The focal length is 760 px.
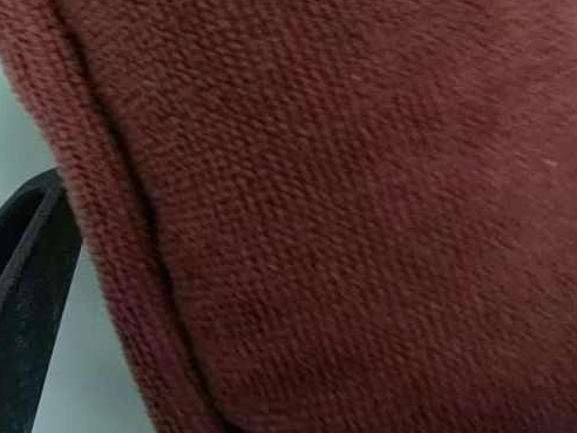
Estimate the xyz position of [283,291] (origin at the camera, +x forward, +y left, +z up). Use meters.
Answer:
(0.086, 0.001, -0.008)

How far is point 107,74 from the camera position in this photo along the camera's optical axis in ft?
0.29

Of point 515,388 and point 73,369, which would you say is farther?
point 73,369

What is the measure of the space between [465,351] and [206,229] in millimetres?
33

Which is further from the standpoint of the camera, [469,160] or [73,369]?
[73,369]

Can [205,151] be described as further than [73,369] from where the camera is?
No

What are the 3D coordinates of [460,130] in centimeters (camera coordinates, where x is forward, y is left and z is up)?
(8.4, -1.9, 0.9)

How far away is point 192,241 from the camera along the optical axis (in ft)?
0.29

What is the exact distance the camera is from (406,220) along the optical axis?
8.4cm

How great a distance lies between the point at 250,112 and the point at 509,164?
0.098ft

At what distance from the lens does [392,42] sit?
0.08m

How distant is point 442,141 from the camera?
84 mm

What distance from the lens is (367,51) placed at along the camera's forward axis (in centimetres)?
8.1

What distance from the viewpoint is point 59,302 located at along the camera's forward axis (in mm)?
108

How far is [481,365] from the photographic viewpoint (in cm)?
8.8

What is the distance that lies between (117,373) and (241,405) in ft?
0.21

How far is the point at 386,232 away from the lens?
0.277ft

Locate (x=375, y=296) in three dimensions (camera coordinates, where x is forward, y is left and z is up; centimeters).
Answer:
(8.5, -1.0, -0.9)

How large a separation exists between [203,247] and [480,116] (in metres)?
0.04
